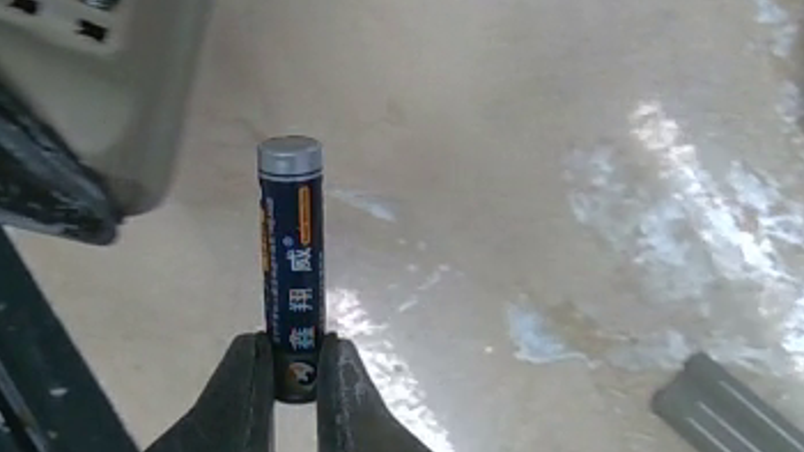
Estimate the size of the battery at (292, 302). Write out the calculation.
Actual size ≈ 4.1 cm
Edges: (290, 136), (294, 402)
Size in pixels = √((294 − 290)² + (402 − 136)²) = 266 px
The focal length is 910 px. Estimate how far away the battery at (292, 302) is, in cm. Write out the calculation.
Distance from the camera = focal length × actual size ÷ size in pixels = 910 × 4.1 ÷ 266 = 14.0 cm
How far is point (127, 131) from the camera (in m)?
0.174
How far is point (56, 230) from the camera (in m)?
0.189
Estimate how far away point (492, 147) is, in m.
0.290
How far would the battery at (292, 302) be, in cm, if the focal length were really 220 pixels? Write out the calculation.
Distance from the camera = focal length × actual size ÷ size in pixels = 220 × 4.1 ÷ 266 = 3.4 cm
